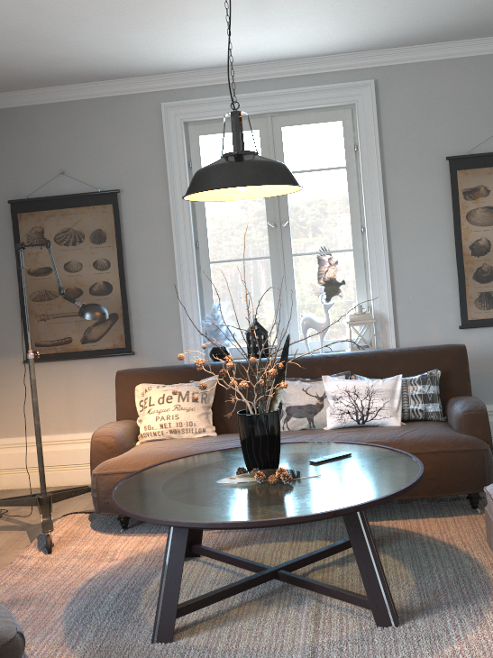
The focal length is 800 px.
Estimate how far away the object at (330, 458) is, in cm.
354.2
